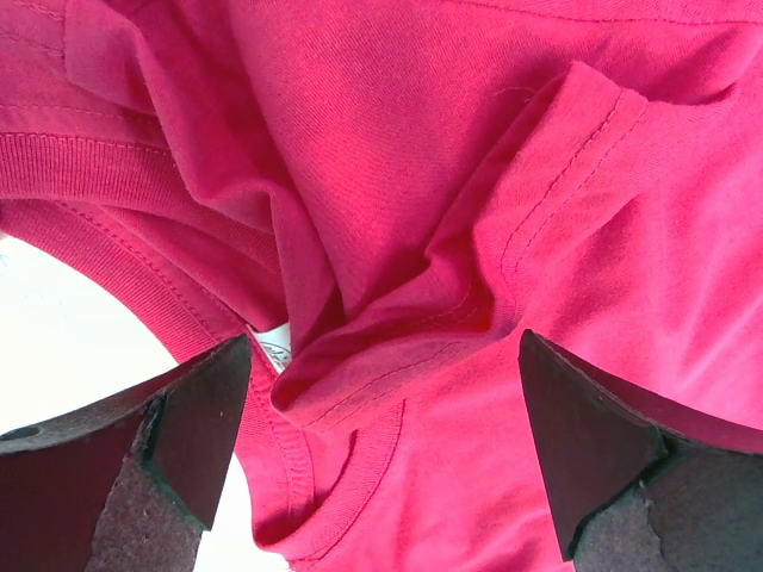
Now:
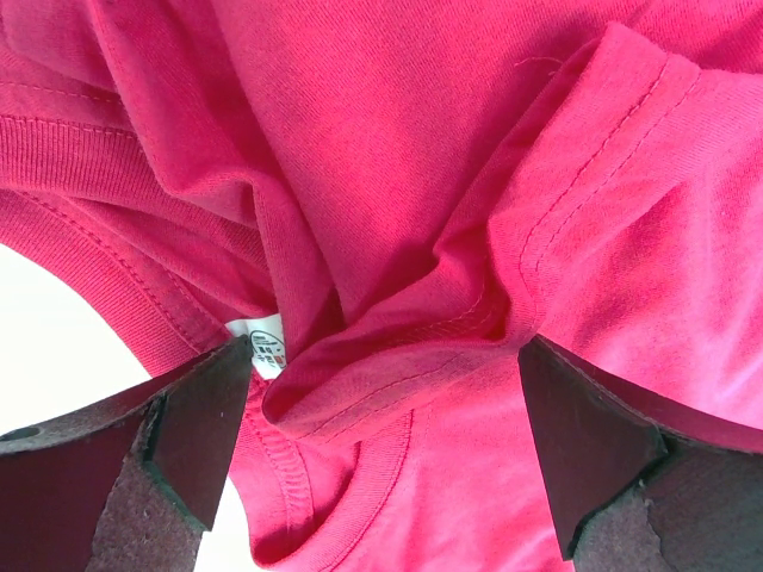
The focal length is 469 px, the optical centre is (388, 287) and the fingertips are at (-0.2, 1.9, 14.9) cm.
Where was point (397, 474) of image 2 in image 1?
[389, 460]
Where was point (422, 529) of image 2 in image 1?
[412, 513]
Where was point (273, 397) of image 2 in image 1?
[280, 389]
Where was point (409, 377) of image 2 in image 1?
[404, 366]
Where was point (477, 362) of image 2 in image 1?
[464, 353]
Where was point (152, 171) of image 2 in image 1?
[183, 182]
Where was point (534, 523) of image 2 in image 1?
[515, 507]
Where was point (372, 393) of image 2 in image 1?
[371, 383]
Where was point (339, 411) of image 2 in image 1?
[340, 400]
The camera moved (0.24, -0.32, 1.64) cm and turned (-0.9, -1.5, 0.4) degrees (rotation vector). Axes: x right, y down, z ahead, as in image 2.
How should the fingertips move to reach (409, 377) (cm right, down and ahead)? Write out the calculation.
In image 1: (404, 366)
Lens distortion: small
Without the rotation = (404, 366) rotated by (0.9, 1.5, -0.4) degrees = (417, 358)
Shift in y = 358 − 377 = -19 px
Pixels from centre = 358 − 287 = 71 px
Depth = (focal length × move down − pixels from centre × move ahead) ÷ shift = (469 × (-0.32) − 71 × 1.64) ÷ (-19) = (-150.08 − 116.44) ÷ (-19) = -266.52 ÷ (-19) = 14.0 cm
Right of the camera = (x − centre x) × depth ÷ focal length = (409 − 388) × 14.0 ÷ 469 = 0.6 cm
Down from the camera = (y − centre y) × depth ÷ focal length = (377 − 287) × 14.0 ÷ 469 = 2.7 cm
From the fingertips = (right, down, depth) − fingertips = (0.6, 2.7, 14.0) − (-0.2, 1.9, 14.9) = (0.8, 0.8, -0.9) cm
Between the fingers? yes
